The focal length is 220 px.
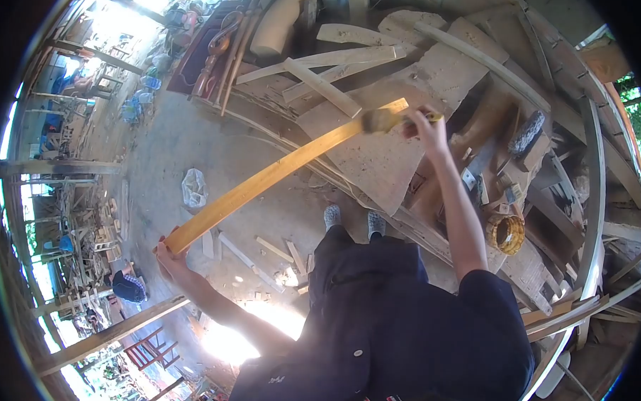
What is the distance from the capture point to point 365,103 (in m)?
0.675

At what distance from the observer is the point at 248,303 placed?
5.705 feet

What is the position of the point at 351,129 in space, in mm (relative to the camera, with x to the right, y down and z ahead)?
(78, -179, 526)

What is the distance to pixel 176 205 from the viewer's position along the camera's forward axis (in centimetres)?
195.2

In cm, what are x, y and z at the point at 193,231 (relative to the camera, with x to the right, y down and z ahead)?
(-23.6, 5.4, 35.2)

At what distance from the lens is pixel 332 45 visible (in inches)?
39.38

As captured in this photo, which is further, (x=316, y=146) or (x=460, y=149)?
(x=460, y=149)

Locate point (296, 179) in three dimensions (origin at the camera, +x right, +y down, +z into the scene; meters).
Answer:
(-0.176, -0.157, 1.623)

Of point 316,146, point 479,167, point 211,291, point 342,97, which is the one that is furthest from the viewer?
point 342,97

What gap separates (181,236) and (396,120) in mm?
520

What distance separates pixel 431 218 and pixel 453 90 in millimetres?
456

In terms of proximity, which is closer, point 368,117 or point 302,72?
point 368,117

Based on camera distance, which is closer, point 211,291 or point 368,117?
point 211,291

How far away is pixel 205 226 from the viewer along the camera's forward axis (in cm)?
36.4

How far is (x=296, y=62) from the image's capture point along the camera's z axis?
749mm

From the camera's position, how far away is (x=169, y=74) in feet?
6.686

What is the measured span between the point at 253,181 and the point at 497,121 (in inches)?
30.91

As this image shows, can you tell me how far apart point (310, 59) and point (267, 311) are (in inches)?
73.22

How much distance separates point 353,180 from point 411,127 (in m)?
0.288

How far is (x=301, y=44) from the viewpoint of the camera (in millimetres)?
1008

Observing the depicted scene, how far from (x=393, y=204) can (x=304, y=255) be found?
1.071 metres

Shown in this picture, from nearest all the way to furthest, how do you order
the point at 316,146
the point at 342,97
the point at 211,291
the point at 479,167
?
the point at 211,291, the point at 316,146, the point at 479,167, the point at 342,97

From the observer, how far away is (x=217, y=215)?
14.80 inches
